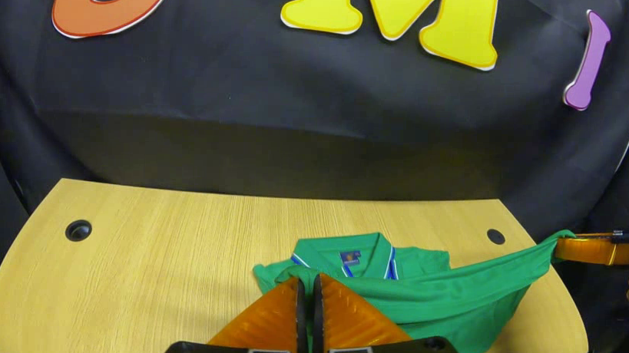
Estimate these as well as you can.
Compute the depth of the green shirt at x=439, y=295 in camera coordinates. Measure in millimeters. Close to 209 mm.
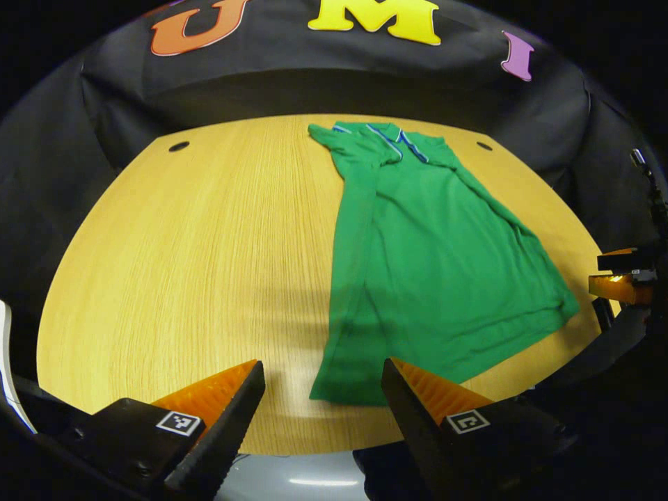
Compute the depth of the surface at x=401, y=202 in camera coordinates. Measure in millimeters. Close to 252 mm.
